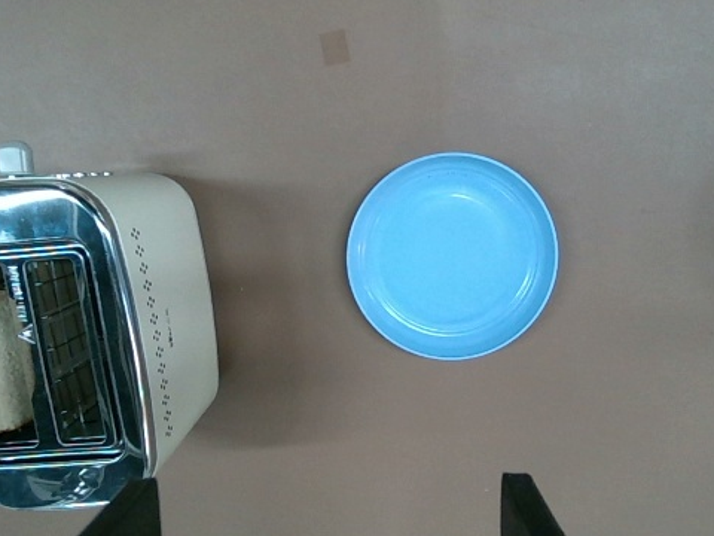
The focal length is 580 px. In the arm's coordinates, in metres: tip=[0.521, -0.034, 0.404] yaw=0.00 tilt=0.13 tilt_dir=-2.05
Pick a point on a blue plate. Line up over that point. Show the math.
Blue plate: at (452, 256)
Spot straight below the gripper: (384, 248)
Offset right in the image ≈ 0.065 m
Offset up in the image ≈ -0.009 m
Image right, in the arm's axes = (cos(yaw), sin(yaw)) = (cos(0.00), sin(0.00)) = (1.000, 0.000)
Image up, in the arm's axes = (-sin(yaw), cos(yaw)) = (0.000, 1.000)
Move = offset right × image right + offset up × image up = 0.065 × (1.000, 0.000) + (-0.009) × (0.000, 1.000) = (0.065, -0.009) m
Target = tip + move = (0.521, -0.034) + (0.065, -0.009) = (0.586, -0.043) m
Length of the move = √(0.065² + (-0.009)²) = 0.066 m
Lined up before the move (within 0.02 m)? 0.066 ≥ 0.02, so no
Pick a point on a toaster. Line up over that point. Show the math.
Toaster: at (173, 337)
Spot straight below the gripper: (384, 248)
Offset right in the image ≈ -0.168 m
Offset up in the image ≈ -0.052 m
Image right, in the arm's axes = (cos(yaw), sin(yaw)) = (cos(0.00), sin(0.00)) = (1.000, 0.000)
Image up, in the arm's axes = (-sin(yaw), cos(yaw)) = (0.000, 1.000)
Move = offset right × image right + offset up × image up = -0.168 × (1.000, 0.000) + (-0.052) × (0.000, 1.000) = (-0.168, -0.052) m
Target = tip + move = (0.521, -0.034) + (-0.168, -0.052) = (0.353, -0.086) m
Length of the move = √((-0.168)² + (-0.052)²) = 0.176 m
Lined up before the move (within 0.02 m)? 0.176 ≥ 0.02, so no
